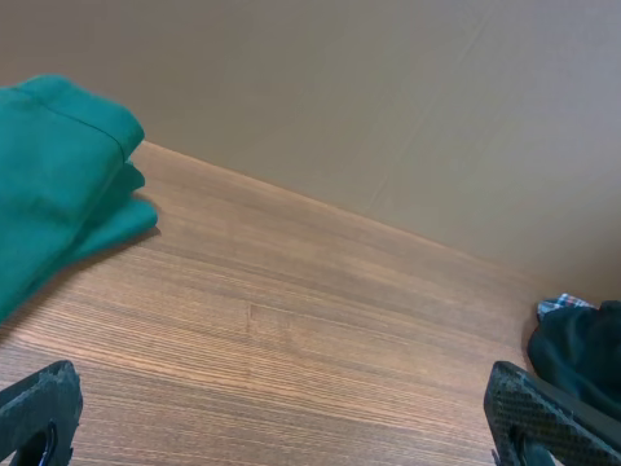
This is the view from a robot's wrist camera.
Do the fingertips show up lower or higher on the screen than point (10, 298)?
lower
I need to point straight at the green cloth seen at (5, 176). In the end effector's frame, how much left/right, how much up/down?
0.202 m left, 0.023 m down
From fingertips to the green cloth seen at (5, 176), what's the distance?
about 0.296 m
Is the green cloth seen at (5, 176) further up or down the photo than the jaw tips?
up
